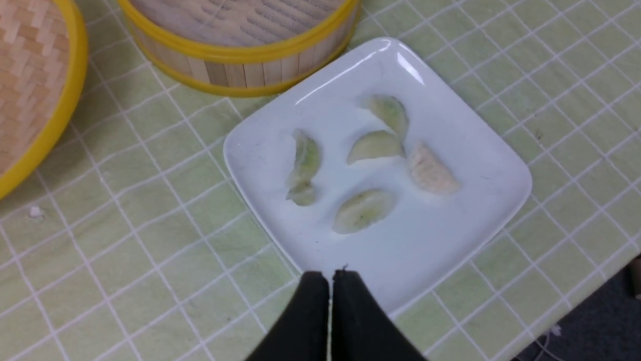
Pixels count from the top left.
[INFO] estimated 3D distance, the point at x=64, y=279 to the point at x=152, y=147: 14 centimeters
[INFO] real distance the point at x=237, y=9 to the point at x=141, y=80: 12 centimeters
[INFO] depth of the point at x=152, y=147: 46 centimeters
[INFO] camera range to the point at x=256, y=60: 44 centimeters
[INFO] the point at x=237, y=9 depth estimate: 49 centimeters
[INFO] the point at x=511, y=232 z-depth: 45 centimeters
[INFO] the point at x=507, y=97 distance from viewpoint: 51 centimeters
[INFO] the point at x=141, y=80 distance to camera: 49 centimeters
